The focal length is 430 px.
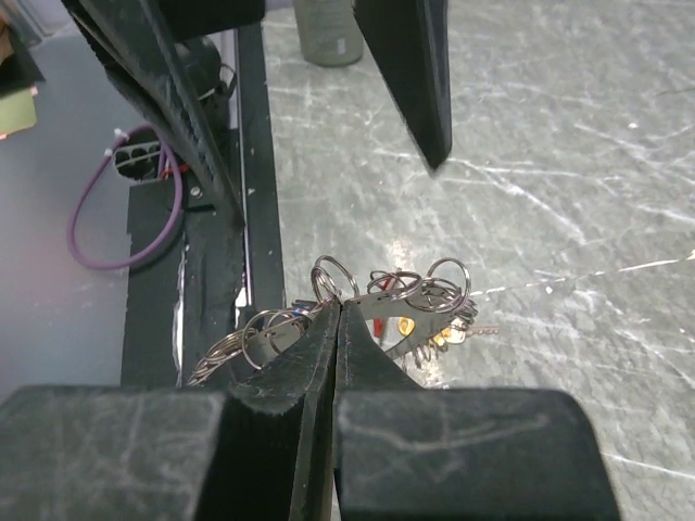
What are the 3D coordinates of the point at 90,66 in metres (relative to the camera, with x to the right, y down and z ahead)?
(-0.372, -0.269, 0.592)

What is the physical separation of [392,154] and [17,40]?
57.6 cm

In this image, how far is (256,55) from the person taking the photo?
596 mm

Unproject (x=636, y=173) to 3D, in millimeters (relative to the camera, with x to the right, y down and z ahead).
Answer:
(317, -96, 477)

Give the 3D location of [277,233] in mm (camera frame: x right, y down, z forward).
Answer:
(-83, -26, 457)

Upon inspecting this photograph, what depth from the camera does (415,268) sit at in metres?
0.431

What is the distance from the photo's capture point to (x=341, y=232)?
17.85 inches

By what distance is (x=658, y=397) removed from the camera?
36.4 cm

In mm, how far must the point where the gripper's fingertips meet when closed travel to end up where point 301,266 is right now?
292

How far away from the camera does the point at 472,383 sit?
0.376m

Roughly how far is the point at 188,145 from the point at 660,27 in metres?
0.734

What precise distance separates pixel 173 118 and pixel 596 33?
67.9 centimetres

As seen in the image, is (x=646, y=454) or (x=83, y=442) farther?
(x=646, y=454)

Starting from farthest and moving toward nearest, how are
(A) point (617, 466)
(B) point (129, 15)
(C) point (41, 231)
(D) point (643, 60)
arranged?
1. (D) point (643, 60)
2. (C) point (41, 231)
3. (A) point (617, 466)
4. (B) point (129, 15)

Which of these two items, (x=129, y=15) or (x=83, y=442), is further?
(x=129, y=15)

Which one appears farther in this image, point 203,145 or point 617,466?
point 617,466

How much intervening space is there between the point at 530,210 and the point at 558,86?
0.672 feet

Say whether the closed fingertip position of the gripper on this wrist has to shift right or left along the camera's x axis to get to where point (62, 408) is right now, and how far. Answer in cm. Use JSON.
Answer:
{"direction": "left", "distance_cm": 1.8}

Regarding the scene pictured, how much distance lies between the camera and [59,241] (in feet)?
1.505

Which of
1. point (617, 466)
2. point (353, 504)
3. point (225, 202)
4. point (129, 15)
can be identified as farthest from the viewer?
point (617, 466)

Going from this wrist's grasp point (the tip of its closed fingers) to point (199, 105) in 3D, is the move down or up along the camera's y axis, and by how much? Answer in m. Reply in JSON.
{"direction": "up", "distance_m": 0.058}

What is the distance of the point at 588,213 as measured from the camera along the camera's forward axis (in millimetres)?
454

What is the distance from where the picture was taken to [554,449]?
0.101 ft

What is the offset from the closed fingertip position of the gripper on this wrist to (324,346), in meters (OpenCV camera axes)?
(-0.002, 0.002, -0.048)

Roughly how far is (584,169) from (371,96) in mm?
271

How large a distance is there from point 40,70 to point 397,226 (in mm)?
557

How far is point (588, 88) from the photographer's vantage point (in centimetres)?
54.2
